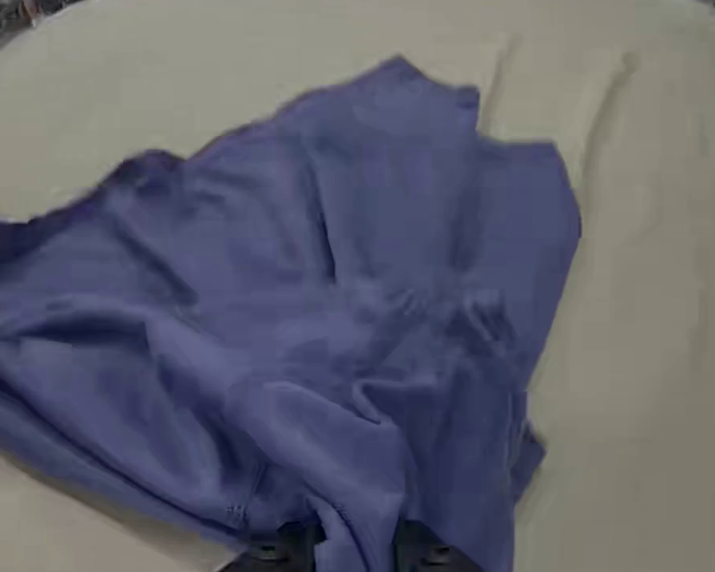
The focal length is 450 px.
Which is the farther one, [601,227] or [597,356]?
[601,227]

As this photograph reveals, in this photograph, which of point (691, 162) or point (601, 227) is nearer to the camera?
point (601, 227)

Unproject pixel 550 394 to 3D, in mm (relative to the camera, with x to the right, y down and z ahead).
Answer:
(81, 44, 175)

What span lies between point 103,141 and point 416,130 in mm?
272

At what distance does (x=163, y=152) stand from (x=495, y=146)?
0.228 meters

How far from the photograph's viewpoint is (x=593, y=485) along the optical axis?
5.85 inches

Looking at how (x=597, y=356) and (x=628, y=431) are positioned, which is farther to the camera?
(x=597, y=356)

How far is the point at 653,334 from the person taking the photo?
0.621 feet

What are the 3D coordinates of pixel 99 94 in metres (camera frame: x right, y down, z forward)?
(-0.295, -0.230, 0.448)

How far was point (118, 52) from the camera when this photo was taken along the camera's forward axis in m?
0.564

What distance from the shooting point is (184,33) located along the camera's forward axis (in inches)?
22.19

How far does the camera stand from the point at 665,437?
15.6 cm

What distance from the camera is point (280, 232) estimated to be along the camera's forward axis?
241 mm

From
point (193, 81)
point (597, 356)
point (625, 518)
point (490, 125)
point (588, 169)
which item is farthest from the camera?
point (193, 81)

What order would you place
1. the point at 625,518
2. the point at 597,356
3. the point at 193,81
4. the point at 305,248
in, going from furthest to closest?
the point at 193,81 > the point at 305,248 > the point at 597,356 > the point at 625,518

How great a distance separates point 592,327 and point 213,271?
195 millimetres

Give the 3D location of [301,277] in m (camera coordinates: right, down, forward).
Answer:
(-0.028, -0.004, 0.227)

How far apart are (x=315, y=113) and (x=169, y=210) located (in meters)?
0.130

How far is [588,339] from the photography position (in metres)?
0.191

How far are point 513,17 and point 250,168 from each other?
0.443 m

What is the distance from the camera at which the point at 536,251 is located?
8.91 inches

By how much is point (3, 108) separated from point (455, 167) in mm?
668

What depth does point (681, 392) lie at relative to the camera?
168 millimetres
